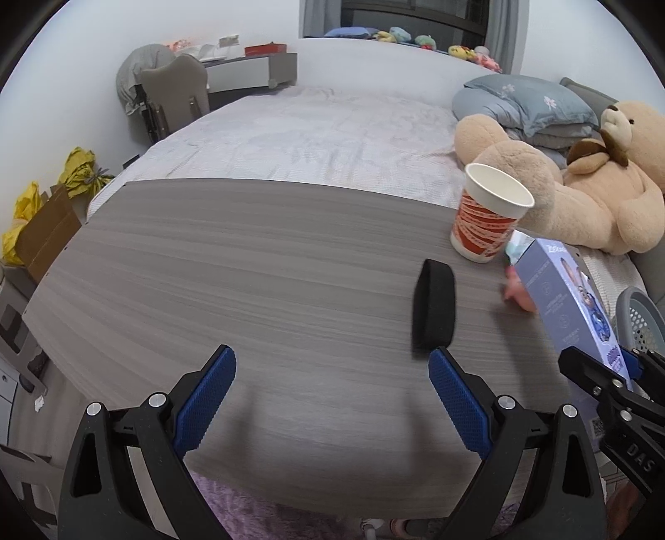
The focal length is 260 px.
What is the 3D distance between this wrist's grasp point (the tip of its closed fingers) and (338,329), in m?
0.046

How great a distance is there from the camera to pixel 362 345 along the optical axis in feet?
0.553

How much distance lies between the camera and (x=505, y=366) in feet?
0.510

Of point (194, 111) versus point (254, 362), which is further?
point (194, 111)

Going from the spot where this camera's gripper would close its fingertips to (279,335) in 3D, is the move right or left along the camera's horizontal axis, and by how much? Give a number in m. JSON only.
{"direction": "left", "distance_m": 0.037}

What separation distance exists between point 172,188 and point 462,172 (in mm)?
675

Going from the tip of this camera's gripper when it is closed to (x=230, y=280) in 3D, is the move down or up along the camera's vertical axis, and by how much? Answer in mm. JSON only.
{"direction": "up", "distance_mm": 33}

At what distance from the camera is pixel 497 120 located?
755 millimetres

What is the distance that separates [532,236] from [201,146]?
838mm

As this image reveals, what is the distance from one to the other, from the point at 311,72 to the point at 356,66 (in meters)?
0.297

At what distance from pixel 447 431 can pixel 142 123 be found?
197.1 centimetres

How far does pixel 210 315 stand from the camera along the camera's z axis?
0.177m

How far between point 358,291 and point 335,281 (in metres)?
0.021

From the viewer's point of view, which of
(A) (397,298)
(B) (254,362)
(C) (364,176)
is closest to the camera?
(B) (254,362)

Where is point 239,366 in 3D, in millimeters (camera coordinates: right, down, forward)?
(-62, 58, 154)

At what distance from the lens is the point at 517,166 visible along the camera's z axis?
12.04 inches

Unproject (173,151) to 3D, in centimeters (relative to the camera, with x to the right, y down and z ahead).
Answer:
(-50.7, -40.2, 62.0)

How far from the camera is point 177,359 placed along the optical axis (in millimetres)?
151

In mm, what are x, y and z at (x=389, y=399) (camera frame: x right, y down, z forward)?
(35, 76, 144)

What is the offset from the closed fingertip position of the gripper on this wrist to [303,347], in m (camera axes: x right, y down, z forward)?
(-0.020, 0.012, 0.035)

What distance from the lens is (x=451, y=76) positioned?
43.00 inches

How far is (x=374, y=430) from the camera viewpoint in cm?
13.1

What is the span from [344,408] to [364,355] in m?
0.039

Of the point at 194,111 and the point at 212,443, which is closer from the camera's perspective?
the point at 212,443

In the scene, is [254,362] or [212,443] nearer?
[212,443]

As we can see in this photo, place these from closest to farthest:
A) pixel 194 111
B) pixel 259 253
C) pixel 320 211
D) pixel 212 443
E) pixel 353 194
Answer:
pixel 212 443, pixel 259 253, pixel 320 211, pixel 353 194, pixel 194 111

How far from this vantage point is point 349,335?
0.568ft
